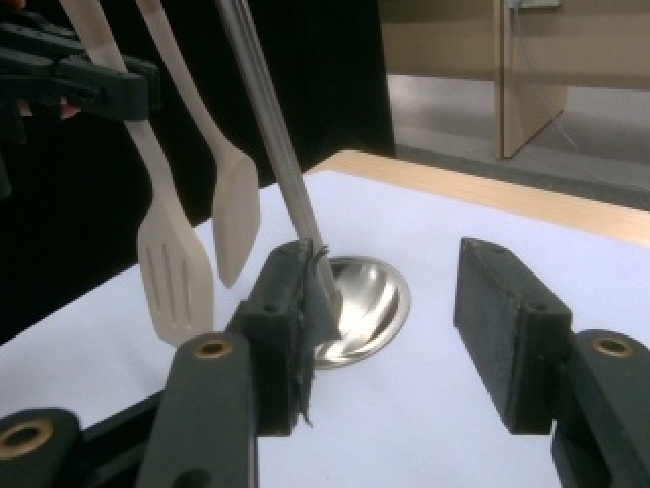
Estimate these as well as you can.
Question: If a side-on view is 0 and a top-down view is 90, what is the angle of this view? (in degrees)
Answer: 35°

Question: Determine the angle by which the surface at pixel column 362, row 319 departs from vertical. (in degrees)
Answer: 87°

